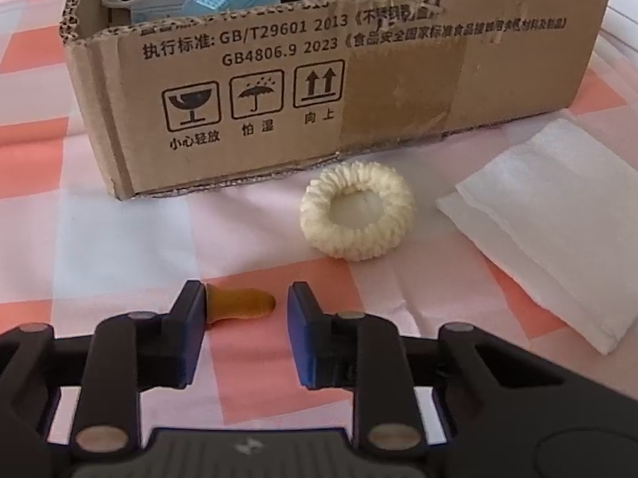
**Question:** Which image half, right or left, should the arm drop a lid in so it shares a side with the part of the cardboard box at (185, 102)?
(a) left
(b) right
**Answer:** a

**Question:** Nudging the cardboard box at (185, 102) so it sits nearer the image's vertical centre line means moving it which way, right or left?
(a) right
(b) left
**Answer:** a

